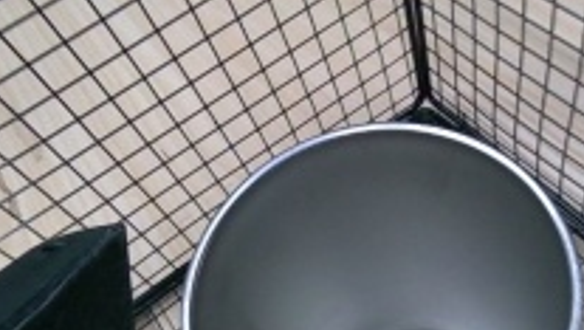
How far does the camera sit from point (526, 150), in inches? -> ~10.8 inches
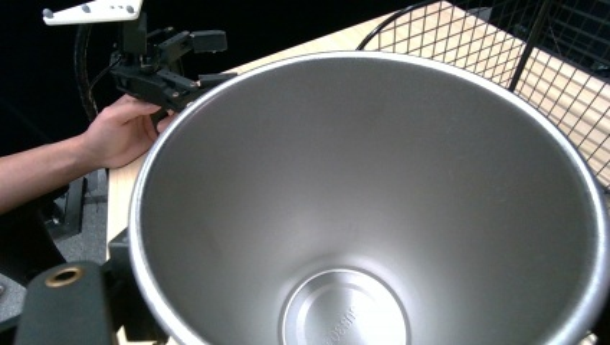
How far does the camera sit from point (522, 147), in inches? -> ~2.6 inches
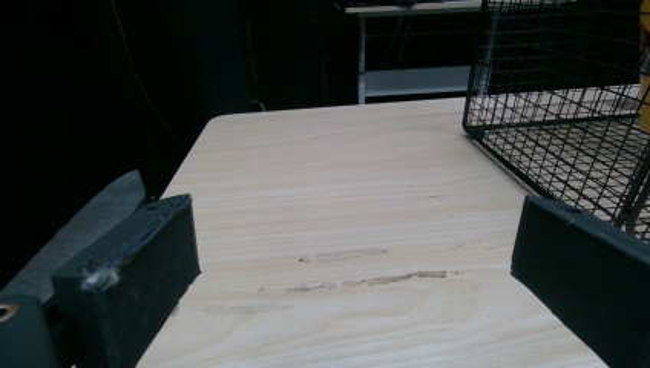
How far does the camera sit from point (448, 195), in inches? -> ~10.7 inches
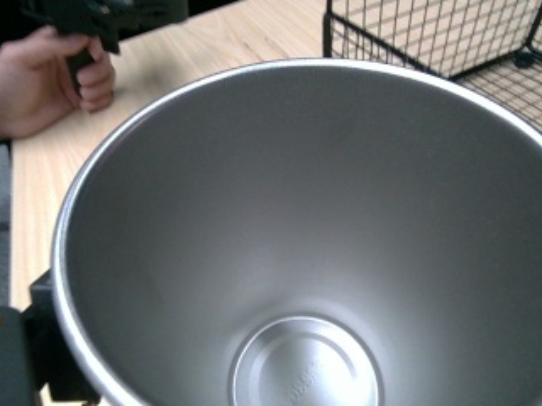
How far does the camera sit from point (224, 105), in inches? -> ~3.4 inches
